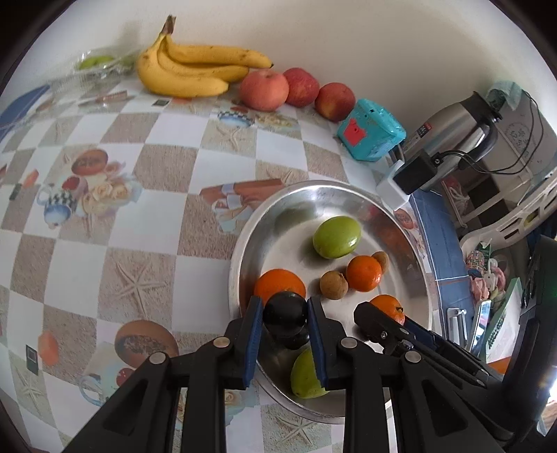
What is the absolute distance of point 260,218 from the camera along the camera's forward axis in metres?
0.16

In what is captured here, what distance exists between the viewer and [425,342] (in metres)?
0.12

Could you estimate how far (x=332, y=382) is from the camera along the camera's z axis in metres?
0.06

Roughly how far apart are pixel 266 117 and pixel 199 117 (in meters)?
0.10

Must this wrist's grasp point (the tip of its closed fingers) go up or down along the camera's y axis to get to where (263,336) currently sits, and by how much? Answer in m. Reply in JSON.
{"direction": "down", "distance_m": 0.034}

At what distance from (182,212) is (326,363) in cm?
16.4

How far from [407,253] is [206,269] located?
0.740ft

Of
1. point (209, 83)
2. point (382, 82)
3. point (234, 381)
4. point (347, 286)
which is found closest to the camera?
point (234, 381)

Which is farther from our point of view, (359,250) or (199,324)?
(359,250)

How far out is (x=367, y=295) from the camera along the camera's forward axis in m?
0.21

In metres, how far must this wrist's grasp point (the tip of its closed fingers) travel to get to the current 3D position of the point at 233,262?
0.04

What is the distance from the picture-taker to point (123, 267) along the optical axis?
0.444ft

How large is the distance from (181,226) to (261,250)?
72mm

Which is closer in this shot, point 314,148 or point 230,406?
point 230,406

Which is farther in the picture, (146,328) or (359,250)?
(359,250)

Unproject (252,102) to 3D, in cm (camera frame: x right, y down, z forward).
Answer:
(-4.2, -20.2, 25.3)

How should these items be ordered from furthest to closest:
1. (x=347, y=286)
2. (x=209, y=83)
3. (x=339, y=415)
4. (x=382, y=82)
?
(x=382, y=82) → (x=209, y=83) → (x=347, y=286) → (x=339, y=415)

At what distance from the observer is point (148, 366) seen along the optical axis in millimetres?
57

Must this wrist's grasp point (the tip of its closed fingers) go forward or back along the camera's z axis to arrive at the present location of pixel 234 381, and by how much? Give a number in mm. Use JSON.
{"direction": "back", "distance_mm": 65}

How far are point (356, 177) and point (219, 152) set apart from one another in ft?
0.64

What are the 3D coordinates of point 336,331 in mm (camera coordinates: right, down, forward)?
(24, 38, 88)

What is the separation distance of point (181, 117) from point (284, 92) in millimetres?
147

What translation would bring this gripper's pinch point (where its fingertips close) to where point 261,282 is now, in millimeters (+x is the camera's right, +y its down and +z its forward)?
(-15, -8, 22)

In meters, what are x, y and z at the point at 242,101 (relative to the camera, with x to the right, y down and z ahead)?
(-0.061, -0.220, 0.270)

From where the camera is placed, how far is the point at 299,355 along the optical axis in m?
0.14

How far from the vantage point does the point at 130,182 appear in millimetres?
161

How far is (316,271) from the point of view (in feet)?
0.66
